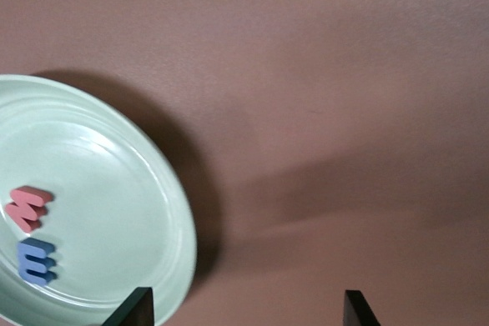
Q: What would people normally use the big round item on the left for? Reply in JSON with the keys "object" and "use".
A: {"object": "plate", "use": "serving or holding food"}
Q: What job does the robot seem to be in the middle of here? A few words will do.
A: Possibly moving letters on or off a plate
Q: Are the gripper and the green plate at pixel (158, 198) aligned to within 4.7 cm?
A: no
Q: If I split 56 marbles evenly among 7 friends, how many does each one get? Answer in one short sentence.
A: Each friend gets 8 marbles.
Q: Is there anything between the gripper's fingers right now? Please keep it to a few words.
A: Nothing, the gripper is empty
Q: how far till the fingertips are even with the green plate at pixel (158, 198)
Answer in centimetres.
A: 6.2 cm
